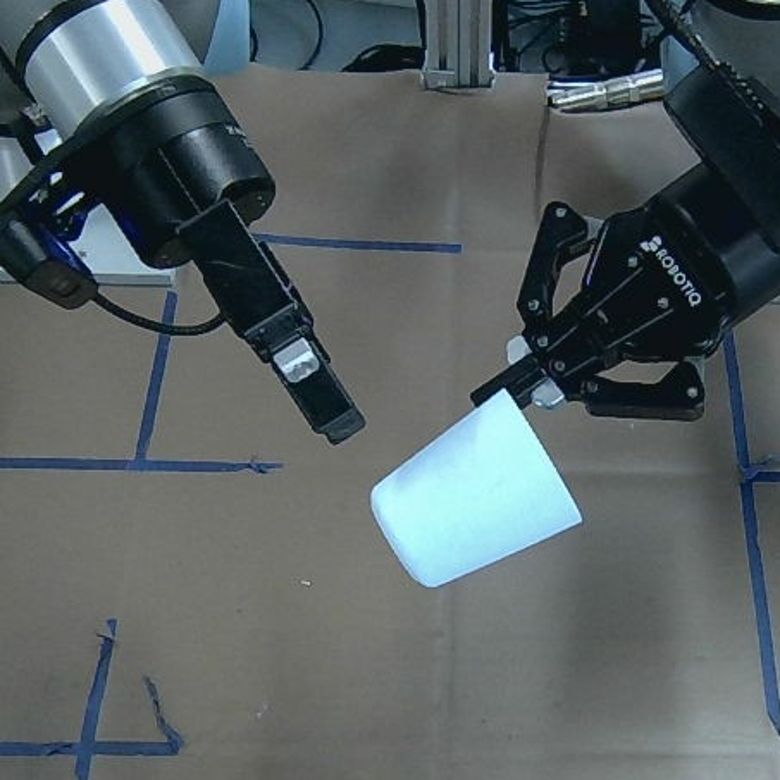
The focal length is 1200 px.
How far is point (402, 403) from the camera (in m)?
0.997
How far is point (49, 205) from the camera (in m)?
0.568
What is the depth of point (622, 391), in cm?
57.6
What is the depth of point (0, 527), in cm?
92.5
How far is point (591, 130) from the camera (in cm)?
114.1
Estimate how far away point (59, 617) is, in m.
0.892
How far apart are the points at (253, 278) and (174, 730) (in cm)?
42.8
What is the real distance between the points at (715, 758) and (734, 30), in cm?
55.0
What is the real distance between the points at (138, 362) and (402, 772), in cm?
43.2
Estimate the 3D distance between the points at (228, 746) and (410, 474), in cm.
35.8
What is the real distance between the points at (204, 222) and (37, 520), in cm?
49.4
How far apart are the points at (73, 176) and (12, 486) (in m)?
0.443
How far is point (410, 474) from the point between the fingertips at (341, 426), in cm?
5.1
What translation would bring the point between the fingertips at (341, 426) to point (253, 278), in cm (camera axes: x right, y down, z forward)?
-2.5, -5.4, -7.9
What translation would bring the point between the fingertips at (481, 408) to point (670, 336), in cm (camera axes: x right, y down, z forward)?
9.2, -3.2, -1.8
